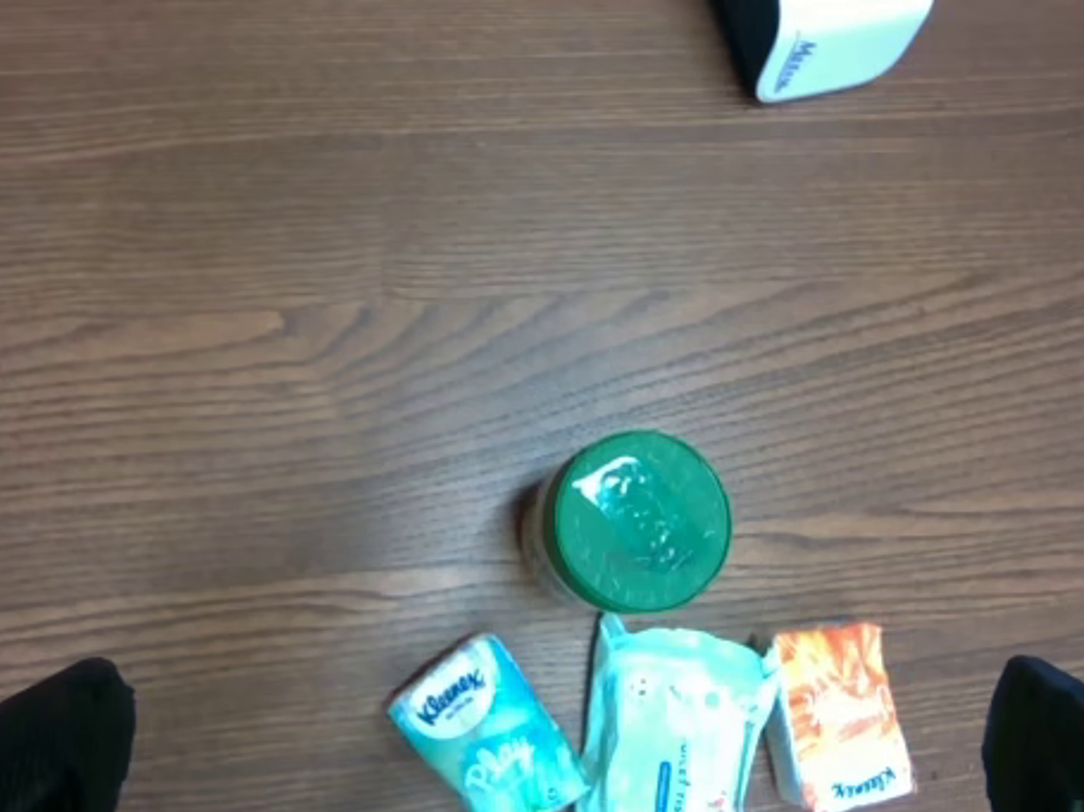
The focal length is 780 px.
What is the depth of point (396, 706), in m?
0.306
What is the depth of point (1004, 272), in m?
0.417
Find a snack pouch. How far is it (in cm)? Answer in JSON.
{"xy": [684, 689], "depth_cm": 32.4}
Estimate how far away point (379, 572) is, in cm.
33.9
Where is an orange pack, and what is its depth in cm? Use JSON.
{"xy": [837, 748], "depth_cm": 32.5}
